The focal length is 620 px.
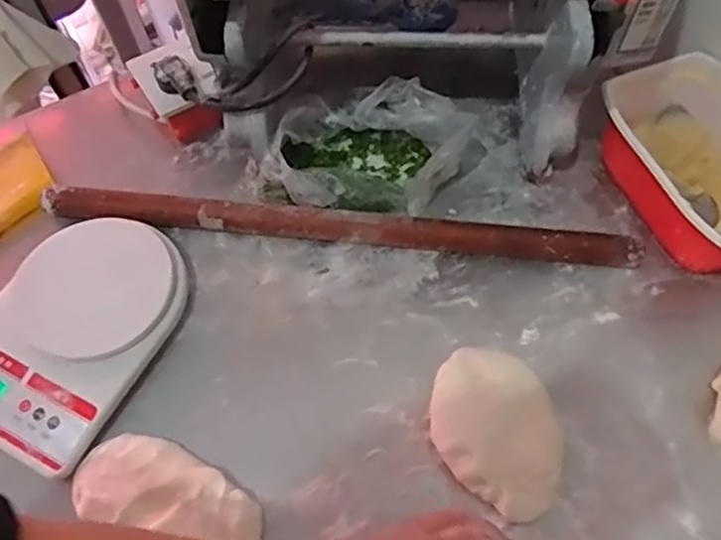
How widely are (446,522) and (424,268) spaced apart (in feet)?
0.888

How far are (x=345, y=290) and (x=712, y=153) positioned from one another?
38.7cm

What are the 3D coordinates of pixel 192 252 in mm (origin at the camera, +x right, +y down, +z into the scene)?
(-163, -17, 599)

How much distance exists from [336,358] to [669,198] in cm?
32.5

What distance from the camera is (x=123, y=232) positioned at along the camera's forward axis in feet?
1.868

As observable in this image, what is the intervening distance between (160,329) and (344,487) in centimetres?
20.7

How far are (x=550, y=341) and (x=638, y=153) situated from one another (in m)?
0.187

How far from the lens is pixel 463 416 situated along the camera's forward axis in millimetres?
497

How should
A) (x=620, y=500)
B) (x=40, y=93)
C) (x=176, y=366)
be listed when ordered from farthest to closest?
(x=40, y=93) > (x=176, y=366) > (x=620, y=500)

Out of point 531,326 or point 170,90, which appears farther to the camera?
point 170,90

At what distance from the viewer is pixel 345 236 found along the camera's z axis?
0.589 meters

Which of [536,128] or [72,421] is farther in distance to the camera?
[536,128]

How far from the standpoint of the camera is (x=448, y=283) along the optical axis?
581 mm

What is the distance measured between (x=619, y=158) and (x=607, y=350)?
17.9 cm

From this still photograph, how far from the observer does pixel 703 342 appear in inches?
21.44

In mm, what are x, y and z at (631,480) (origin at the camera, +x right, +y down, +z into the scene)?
(214, 167, 488)

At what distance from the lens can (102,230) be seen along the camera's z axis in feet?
1.880

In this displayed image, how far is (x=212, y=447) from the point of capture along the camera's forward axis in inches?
20.21

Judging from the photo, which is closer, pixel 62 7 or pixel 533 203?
pixel 533 203

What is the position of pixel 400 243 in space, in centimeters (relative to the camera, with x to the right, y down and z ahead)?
(3.8, -2.5, 58.4)

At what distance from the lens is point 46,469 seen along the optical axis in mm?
492

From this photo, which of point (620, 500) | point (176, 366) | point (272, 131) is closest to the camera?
point (620, 500)

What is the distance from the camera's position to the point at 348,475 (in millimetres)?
499
